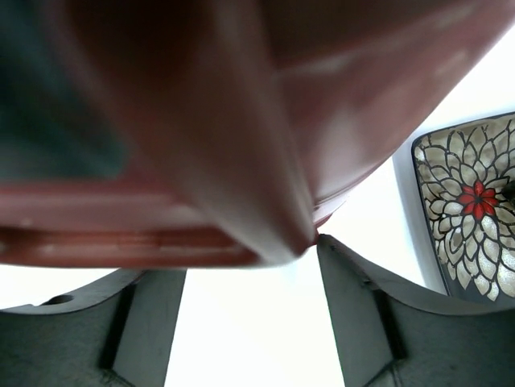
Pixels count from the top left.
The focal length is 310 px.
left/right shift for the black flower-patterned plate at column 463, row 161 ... 157 mm right
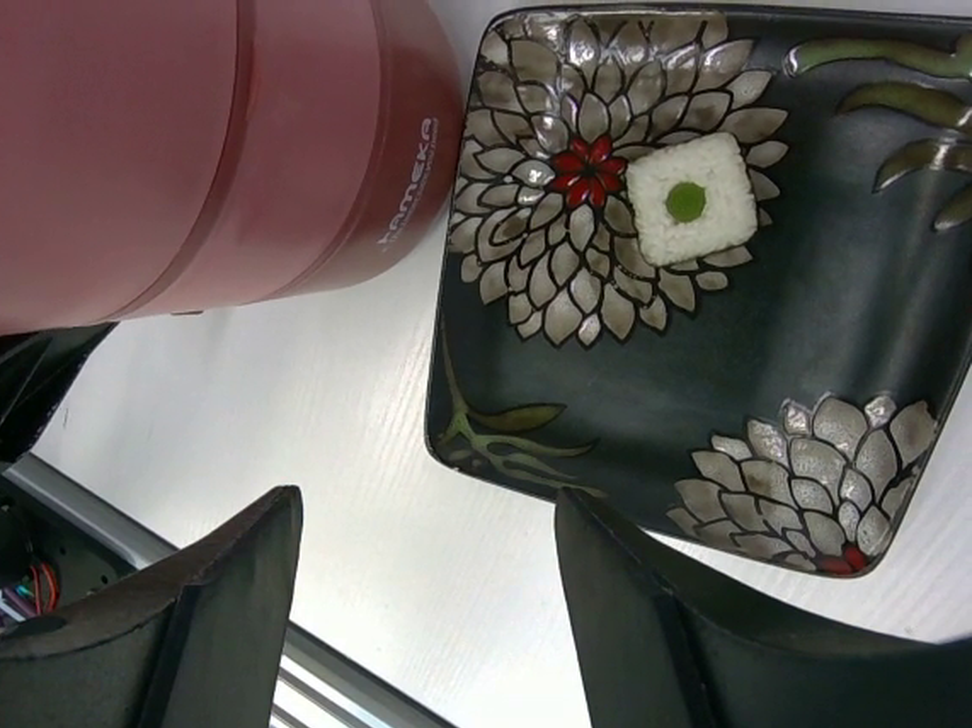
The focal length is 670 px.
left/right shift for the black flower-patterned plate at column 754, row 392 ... 128 mm right
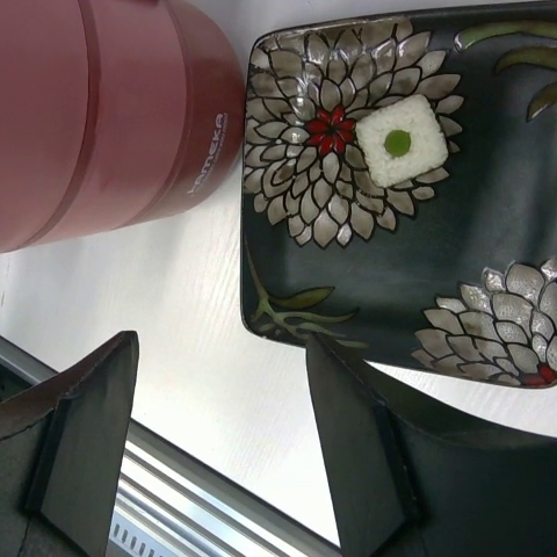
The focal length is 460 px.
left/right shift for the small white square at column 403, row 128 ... 96 mm right
